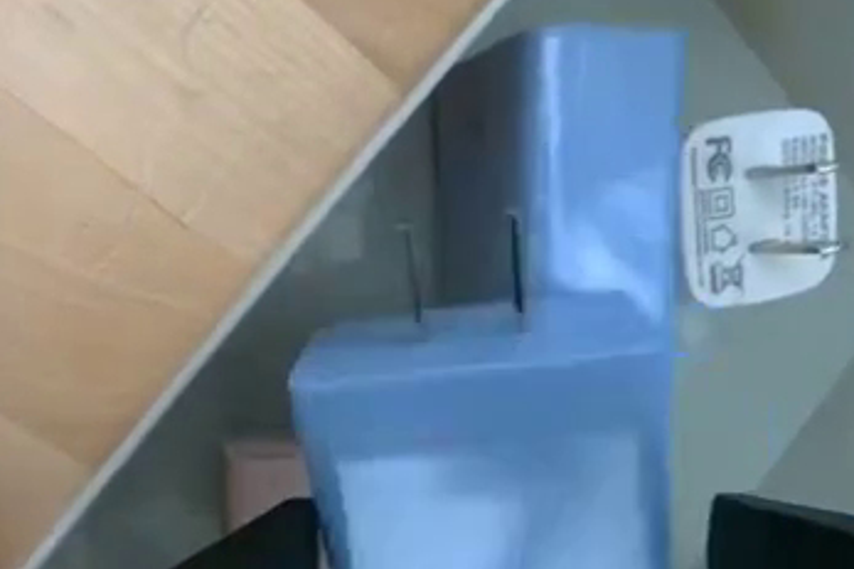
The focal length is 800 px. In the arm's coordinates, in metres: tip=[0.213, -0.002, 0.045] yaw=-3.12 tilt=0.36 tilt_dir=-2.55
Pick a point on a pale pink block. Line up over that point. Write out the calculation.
Pale pink block: pixel (269, 479)
Spot straight below the gripper: (526, 532)
Offset right in the image ≈ -0.030 m
Offset up in the image ≈ -0.003 m
Image right, in the arm's axes = (cos(yaw), sin(yaw)) = (cos(-3.12), sin(-3.12)) = (-1.000, -0.022)
Image up, in the arm's axes = (-sin(yaw), cos(yaw)) = (0.022, -1.000)
Move = offset right × image right + offset up × image up = -0.030 × (-1.000, -0.022) + (-0.003) × (0.022, -1.000) = (0.030, 0.004) m
New position = tip + move = (0.213, -0.002) + (0.030, 0.004) = (0.243, 0.002) m
Length of the move = √(0.030² + 0.004²) = 0.030 m
Lined up before the move (within 0.02 m)? 0.030 ≥ 0.02, so no
